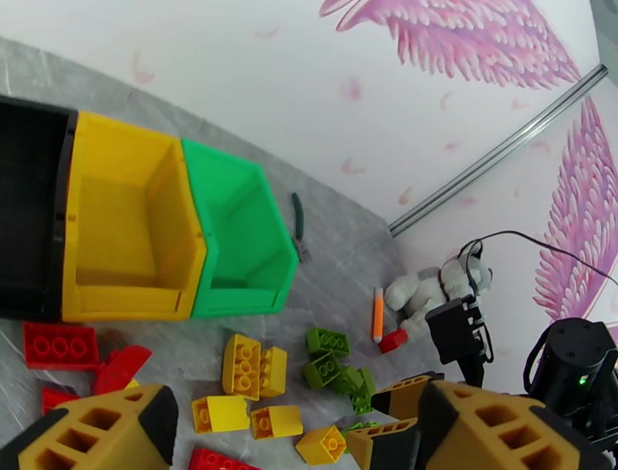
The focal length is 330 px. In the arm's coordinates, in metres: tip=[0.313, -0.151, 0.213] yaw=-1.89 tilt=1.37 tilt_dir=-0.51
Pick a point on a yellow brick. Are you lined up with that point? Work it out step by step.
Yellow brick: pixel (273, 366)
Spot straight below the gripper: (126, 439)
Offset right in the picture ≈ 0.122 m
Offset up in the picture ≈ 0.109 m
Picture right, in the arm's axes = (cos(yaw), sin(yaw)) = (cos(-1.89), sin(-1.89)) = (-0.314, -0.949)
Picture up, in the arm's axes = (-sin(yaw), cos(yaw)) = (0.949, -0.314)
Move = offset right × picture right + offset up × picture up = 0.122 × (-0.314, -0.949) + 0.109 × (0.949, -0.314) = (0.065, -0.150) m
New position = tip + move = (0.313, -0.151) + (0.065, -0.150) = (0.378, -0.301) m
Length of the move = √(0.065² + (-0.150)²) = 0.163 m
Lined up (within 0.02 m)? 0.163 ≥ 0.02, so no
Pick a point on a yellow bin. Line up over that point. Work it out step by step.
Yellow bin: pixel (134, 246)
Spot straight below the gripper: (126, 439)
Offset right in the picture ≈ -0.048 m (measured in the arm's xy plane; from this camera angle, the point appears right of the landing spot)
Offset up in the picture ≈ 0.179 m
Picture right, in the arm's axes = (cos(yaw), sin(yaw)) = (cos(-1.89), sin(-1.89)) = (-0.314, -0.949)
Picture up, in the arm's axes = (-sin(yaw), cos(yaw)) = (0.949, -0.314)
Move = offset right × picture right + offset up × picture up = -0.048 × (-0.314, -0.949) + 0.179 × (0.949, -0.314) = (0.185, -0.011) m
New position = tip + move = (0.313, -0.151) + (0.185, -0.011) = (0.498, -0.162) m
Length of the move = √(0.185² + (-0.011)²) = 0.185 m
Lined up before moving (within 0.02 m)? 0.185 ≥ 0.02, so no
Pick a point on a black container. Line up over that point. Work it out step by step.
Black container: pixel (37, 133)
Spot straight below the gripper: (126, 439)
Offset right in the picture ≈ -0.200 m
Offset up in the picture ≈ 0.190 m
Picture right, in the arm's axes = (cos(yaw), sin(yaw)) = (cos(-1.89), sin(-1.89)) = (-0.314, -0.949)
Picture up, in the arm's axes = (-sin(yaw), cos(yaw)) = (0.949, -0.314)
Move = offset right × picture right + offset up × picture up = -0.200 × (-0.314, -0.949) + 0.190 × (0.949, -0.314) = (0.243, 0.130) m
New position = tip + move = (0.313, -0.151) + (0.243, 0.130) = (0.556, -0.021) m
Length of the move = √(0.243² + 0.130²) = 0.276 m
Lined up before moving (within 0.02 m)? 0.276 ≥ 0.02, so no
